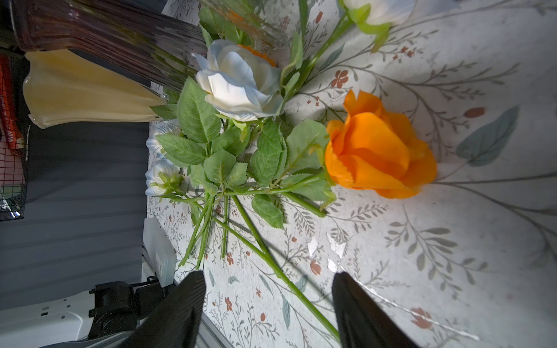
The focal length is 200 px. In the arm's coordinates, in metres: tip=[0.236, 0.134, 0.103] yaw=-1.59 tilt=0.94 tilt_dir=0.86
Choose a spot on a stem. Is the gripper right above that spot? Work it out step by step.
Stem: pixel (256, 250)
Where the gripper would land: (356, 243)
Error right in the image ≈ -0.110 m
Error up in the image ≈ -0.027 m
Image right, in the arm's axes = (cos(yaw), sin(yaw)) = (cos(-1.59), sin(-1.59)) = (-0.019, -1.000)
Image up, in the arm's axes = (-sin(yaw), cos(yaw)) = (1.000, -0.019)
Move = error right × image right + error up × image up = -0.110 × (-0.019, -1.000) + (-0.027) × (1.000, -0.019) = (-0.025, 0.111) m
New position = tip + move = (0.236, 0.134) + (-0.025, 0.111) = (0.211, 0.245) m
Length of the move = √((-0.025)² + 0.111²) = 0.114 m
Lined up (within 0.02 m)? 0.114 ≥ 0.02, so no
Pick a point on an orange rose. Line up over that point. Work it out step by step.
Orange rose: pixel (378, 157)
Where the gripper would land: (356, 243)
Error right in the image ≈ 0.034 m
Error up in the image ≈ 0.059 m
Image right, in the arm's axes = (cos(yaw), sin(yaw)) = (cos(-1.59), sin(-1.59)) = (-0.019, -1.000)
Image up, in the arm's axes = (-sin(yaw), cos(yaw)) = (1.000, -0.019)
Move = error right × image right + error up × image up = 0.034 × (-0.019, -1.000) + 0.059 × (1.000, -0.019) = (0.058, -0.035) m
New position = tip + move = (0.236, 0.134) + (0.058, -0.035) = (0.294, 0.099) m
Length of the move = √(0.058² + (-0.035)²) = 0.068 m
Already lined up (within 0.02 m)? 0.068 ≥ 0.02, so no
